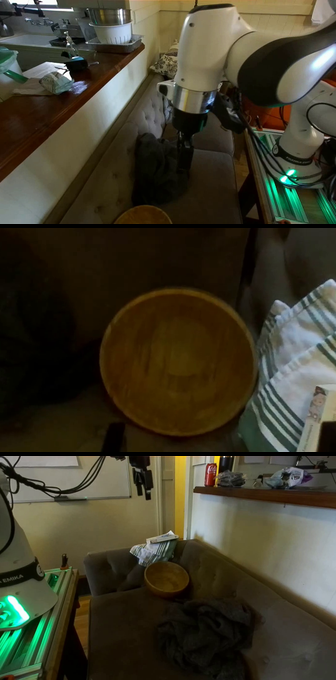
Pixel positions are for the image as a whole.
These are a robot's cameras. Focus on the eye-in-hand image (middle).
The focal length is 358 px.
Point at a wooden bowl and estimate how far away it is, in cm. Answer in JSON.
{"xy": [179, 360], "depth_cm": 74.3}
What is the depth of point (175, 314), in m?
0.691
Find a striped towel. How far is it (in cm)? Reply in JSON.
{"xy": [325, 354], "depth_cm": 49.8}
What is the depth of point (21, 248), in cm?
60.8
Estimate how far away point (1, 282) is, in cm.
54.8
